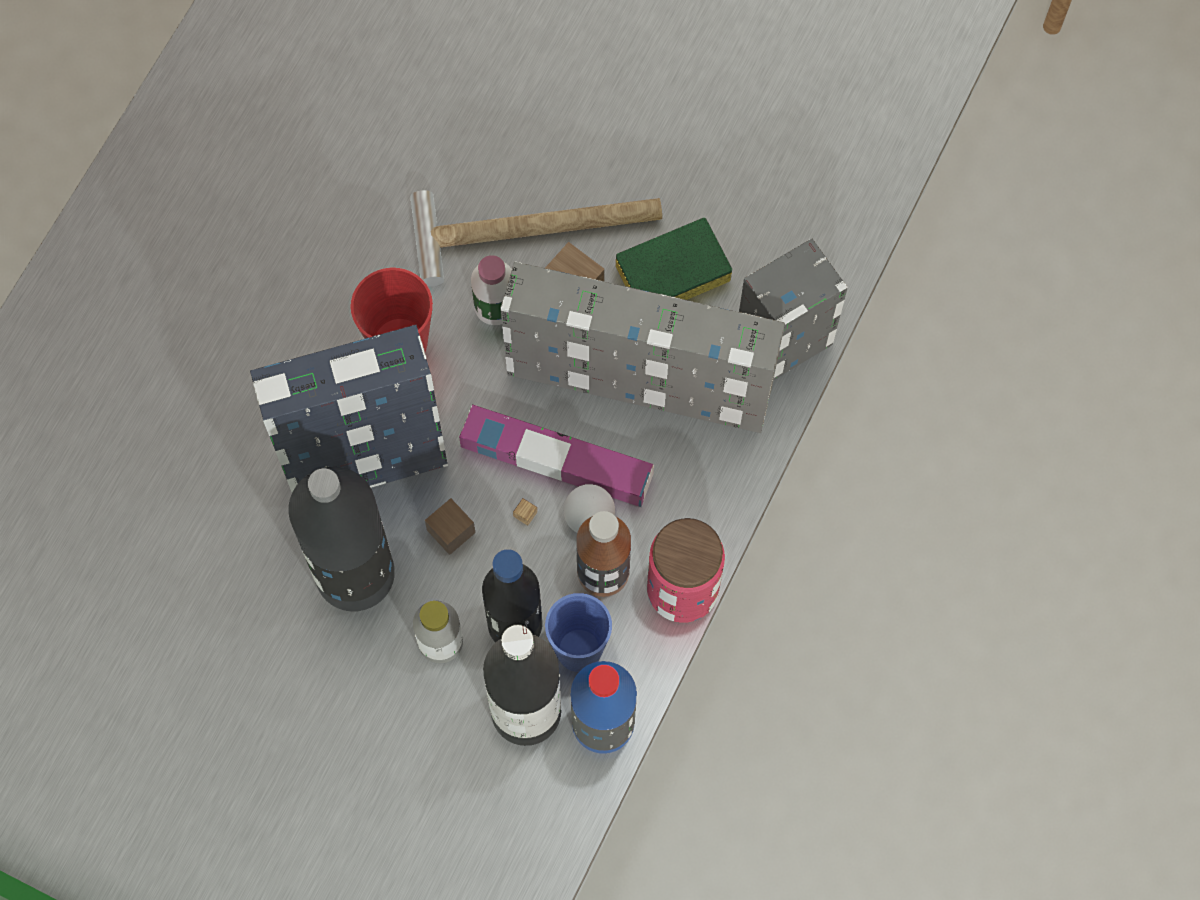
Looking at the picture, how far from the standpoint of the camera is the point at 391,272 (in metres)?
2.516

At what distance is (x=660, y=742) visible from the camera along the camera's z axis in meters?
3.128

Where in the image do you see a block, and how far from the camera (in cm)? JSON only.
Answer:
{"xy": [450, 526], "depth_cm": 248.9}

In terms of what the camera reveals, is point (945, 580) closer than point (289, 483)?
No

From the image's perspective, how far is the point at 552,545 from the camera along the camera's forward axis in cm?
252.3

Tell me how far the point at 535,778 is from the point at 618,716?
0.563 ft

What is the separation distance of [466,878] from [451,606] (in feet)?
0.940

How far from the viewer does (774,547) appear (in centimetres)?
322.1

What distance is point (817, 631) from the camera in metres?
3.181

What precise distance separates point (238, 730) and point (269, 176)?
0.660 meters

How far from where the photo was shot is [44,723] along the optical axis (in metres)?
2.454

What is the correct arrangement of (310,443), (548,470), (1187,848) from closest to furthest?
(310,443) < (548,470) < (1187,848)

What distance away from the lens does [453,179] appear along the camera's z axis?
2.671m

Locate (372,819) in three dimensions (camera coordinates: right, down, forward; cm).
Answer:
(-24.2, 39.3, 242.1)

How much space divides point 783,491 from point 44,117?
1.252 meters

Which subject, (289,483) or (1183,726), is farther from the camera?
(1183,726)

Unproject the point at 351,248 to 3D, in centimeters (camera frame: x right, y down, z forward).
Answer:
(-28.8, -23.4, 264.2)

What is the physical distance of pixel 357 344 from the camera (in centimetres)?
229.6
